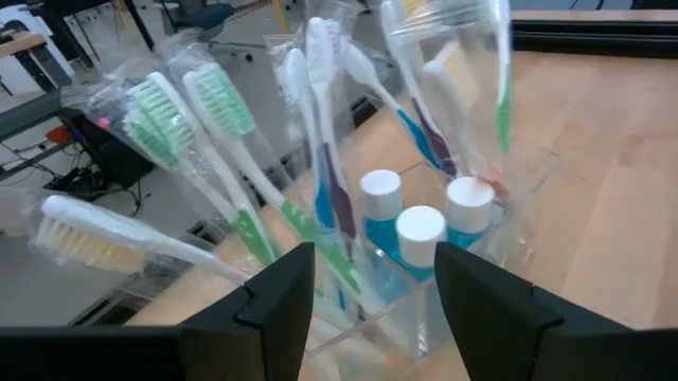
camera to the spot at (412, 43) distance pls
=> 6.9 inches
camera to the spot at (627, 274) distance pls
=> 8.7 inches
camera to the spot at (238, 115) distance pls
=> 5.4 inches
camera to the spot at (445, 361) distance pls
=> 8.0 inches
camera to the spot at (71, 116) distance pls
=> 70.7 inches
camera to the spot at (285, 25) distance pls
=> 151.3 inches
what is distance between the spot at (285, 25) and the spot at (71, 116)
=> 104.4 inches
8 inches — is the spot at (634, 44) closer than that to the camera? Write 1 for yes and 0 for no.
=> 0
